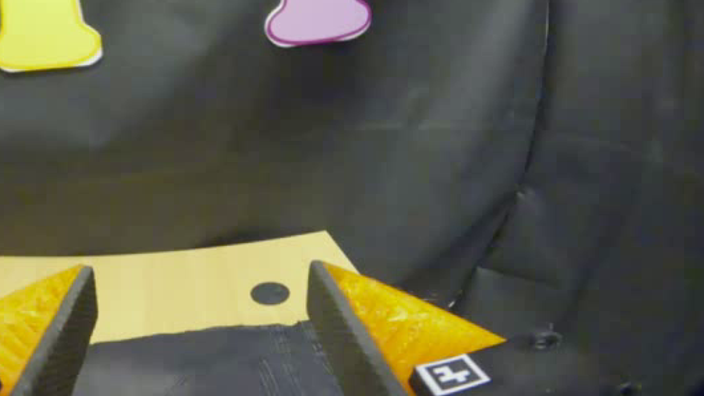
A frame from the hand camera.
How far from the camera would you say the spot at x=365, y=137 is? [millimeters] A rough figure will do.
661 millimetres.
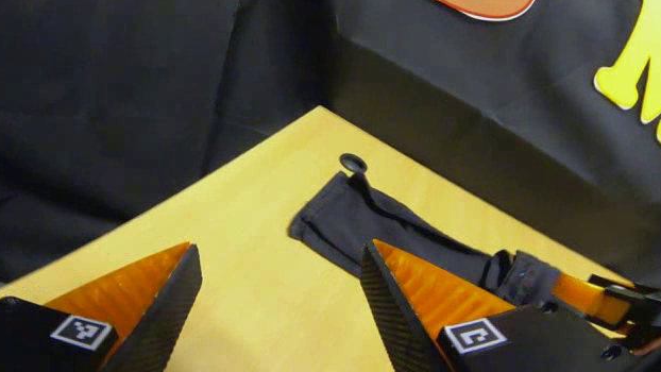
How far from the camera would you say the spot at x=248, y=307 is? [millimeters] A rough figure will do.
313 millimetres.
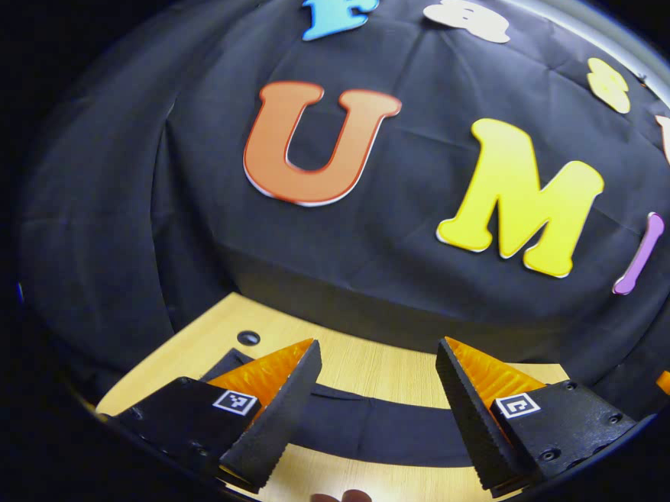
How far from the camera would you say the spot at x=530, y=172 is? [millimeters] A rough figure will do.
333 millimetres.
